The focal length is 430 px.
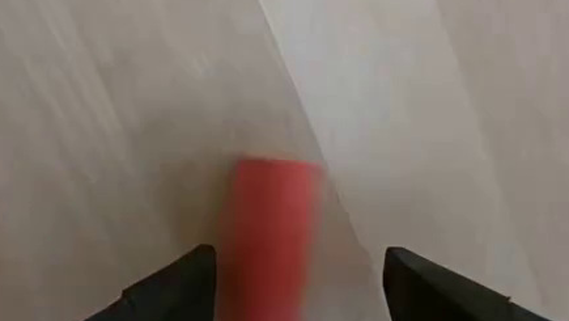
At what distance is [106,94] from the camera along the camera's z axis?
0.117 meters

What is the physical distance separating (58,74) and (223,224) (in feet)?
0.203

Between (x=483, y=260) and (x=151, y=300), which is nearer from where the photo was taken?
(x=151, y=300)

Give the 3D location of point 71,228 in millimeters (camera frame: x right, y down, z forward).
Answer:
(-61, 19, 116)

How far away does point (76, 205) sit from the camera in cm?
11.6

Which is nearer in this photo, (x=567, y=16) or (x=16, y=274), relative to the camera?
(x=16, y=274)

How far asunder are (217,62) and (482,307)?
0.089 m

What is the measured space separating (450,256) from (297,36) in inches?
3.20

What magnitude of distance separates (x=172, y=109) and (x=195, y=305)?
0.199 ft

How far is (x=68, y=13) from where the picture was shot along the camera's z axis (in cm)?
11.5

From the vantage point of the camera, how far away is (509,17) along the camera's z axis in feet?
0.434

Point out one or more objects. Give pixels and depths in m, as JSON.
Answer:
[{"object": "red block", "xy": [271, 265], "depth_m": 0.114}]

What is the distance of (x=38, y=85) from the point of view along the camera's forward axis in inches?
4.50

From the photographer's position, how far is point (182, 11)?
119 mm

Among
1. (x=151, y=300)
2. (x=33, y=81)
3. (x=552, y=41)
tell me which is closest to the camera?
(x=151, y=300)

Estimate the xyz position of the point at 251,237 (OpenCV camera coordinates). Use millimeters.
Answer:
(-9, 21, 114)

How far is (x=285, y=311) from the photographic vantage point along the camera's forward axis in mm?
117

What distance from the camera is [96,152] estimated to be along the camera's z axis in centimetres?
11.7
